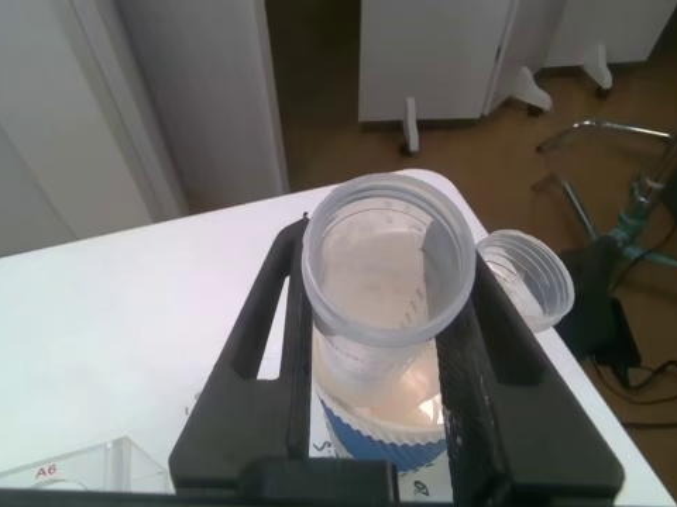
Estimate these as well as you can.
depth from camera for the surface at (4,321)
The distance from the camera to the surface at (4,321) comes out to 0.252 m.

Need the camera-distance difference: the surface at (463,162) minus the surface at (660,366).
The surface at (463,162) is farther from the camera than the surface at (660,366) by 0.422 m.

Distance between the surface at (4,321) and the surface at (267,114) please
The real-world distance between the surface at (4,321) and the surface at (267,114) is approximately 0.801 m.

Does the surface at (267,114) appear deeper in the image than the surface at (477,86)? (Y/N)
N.

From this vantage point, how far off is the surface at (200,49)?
From the viewpoint of this photo, the surface at (200,49) is 0.877 m away.

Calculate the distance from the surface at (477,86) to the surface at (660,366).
The segment joining the surface at (477,86) and the surface at (660,366) has a length of 0.882 m.

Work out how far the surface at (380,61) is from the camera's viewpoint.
The distance from the camera to the surface at (380,61) is 1.294 m.

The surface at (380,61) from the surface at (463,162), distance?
The distance from the surface at (380,61) to the surface at (463,162) is 0.386 m.

